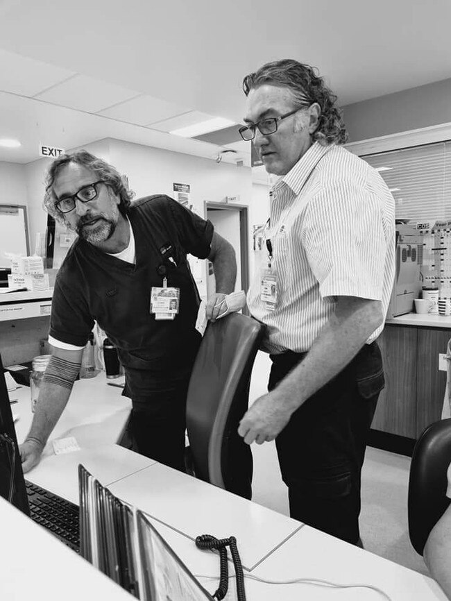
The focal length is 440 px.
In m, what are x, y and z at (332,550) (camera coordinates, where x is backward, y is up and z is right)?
(-0.88, -0.50, 0.21)

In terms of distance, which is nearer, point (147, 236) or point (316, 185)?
point (316, 185)

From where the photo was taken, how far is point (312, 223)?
1.13 m

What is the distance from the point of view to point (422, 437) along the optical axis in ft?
3.66

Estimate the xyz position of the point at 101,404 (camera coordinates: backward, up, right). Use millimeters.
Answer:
(-1896, -448, -535)

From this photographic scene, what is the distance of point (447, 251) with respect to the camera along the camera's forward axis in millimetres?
3395

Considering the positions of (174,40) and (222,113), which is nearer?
(174,40)

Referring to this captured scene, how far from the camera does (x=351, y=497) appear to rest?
1.31 m

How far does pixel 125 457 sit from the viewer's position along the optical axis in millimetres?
1351

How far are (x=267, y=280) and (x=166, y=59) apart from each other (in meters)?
2.21

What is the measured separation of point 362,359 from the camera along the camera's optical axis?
4.18 ft

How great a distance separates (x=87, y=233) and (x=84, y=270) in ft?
0.45

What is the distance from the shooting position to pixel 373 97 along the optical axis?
3.57 metres

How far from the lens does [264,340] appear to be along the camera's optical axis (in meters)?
1.37

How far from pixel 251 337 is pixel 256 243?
237 inches

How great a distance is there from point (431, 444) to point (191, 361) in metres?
0.92

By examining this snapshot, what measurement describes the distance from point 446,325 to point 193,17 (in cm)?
234

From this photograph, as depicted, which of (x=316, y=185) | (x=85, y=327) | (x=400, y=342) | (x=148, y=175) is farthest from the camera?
(x=148, y=175)

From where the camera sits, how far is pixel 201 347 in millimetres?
1465

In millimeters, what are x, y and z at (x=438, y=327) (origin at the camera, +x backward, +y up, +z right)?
(-2852, -178, 1383)

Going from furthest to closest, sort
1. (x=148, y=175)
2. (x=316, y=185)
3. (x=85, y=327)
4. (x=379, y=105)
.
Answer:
1. (x=148, y=175)
2. (x=379, y=105)
3. (x=85, y=327)
4. (x=316, y=185)

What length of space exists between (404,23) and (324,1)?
0.54 meters

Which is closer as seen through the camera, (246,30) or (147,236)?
(147,236)
